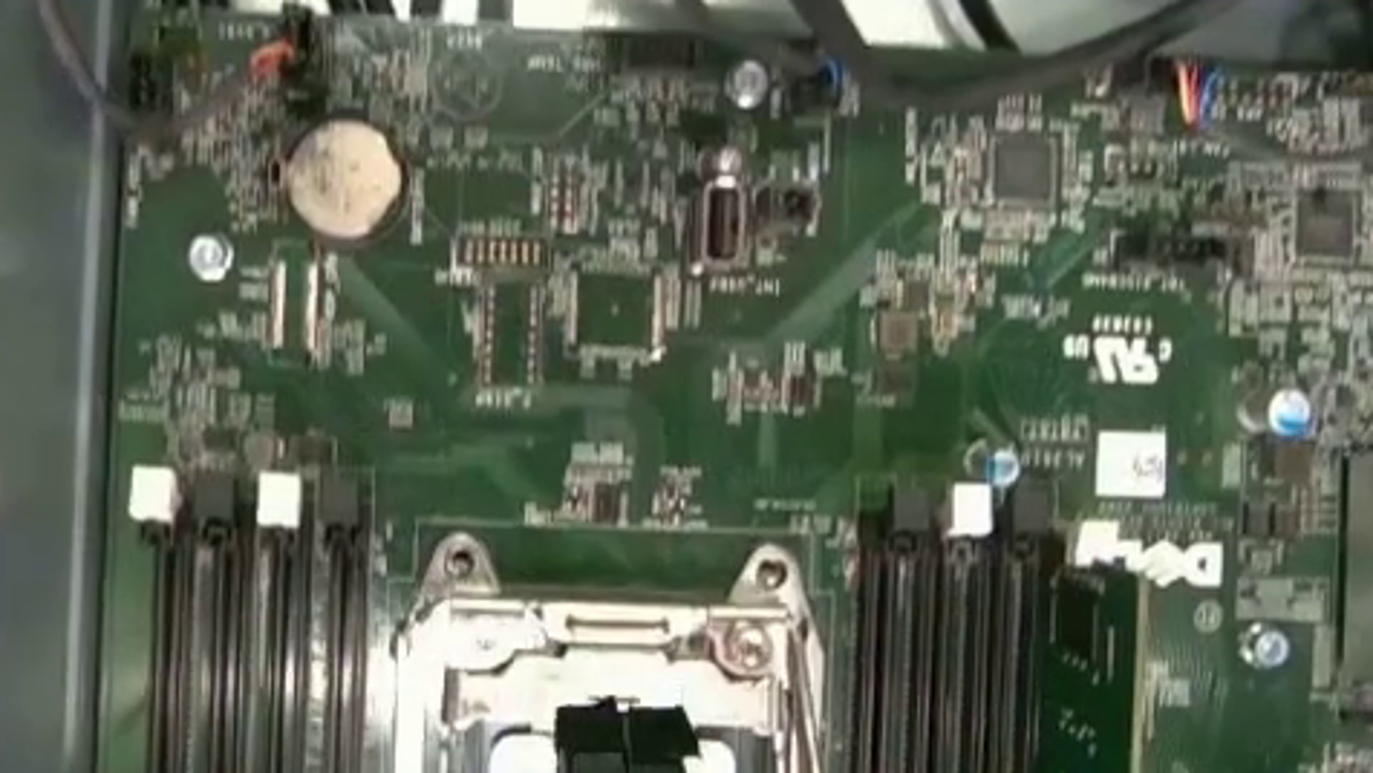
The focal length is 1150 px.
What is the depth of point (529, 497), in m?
0.206
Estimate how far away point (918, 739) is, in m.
0.206
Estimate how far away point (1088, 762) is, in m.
0.187
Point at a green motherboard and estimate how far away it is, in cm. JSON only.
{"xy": [506, 315], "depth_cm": 20.6}
